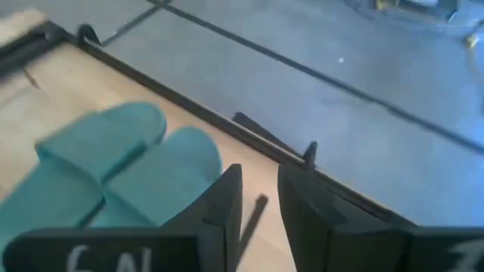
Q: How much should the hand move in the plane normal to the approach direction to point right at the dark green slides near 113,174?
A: 15.7 cm left, 8.3 cm down
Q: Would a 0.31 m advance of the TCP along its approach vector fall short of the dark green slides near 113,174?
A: No
